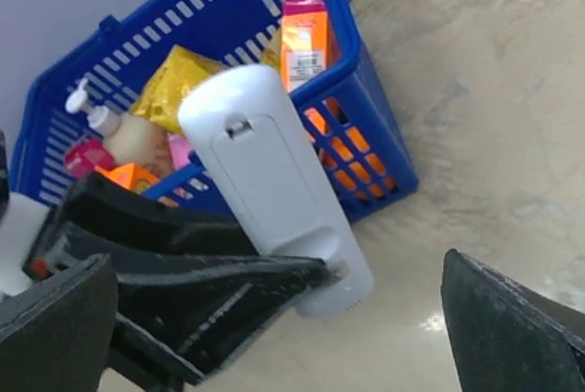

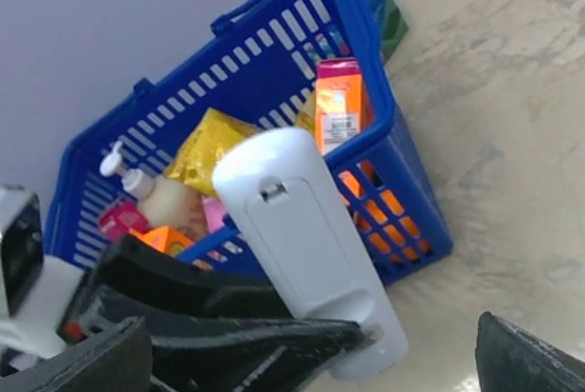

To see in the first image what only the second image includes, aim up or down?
up

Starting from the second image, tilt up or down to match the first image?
down

